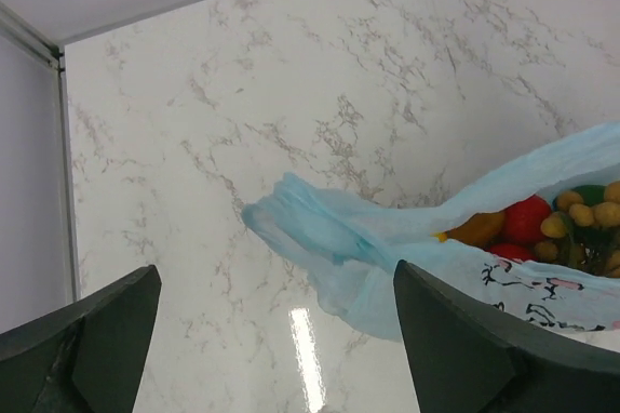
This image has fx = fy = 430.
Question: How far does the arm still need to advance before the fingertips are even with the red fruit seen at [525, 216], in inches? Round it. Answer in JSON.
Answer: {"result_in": 8}

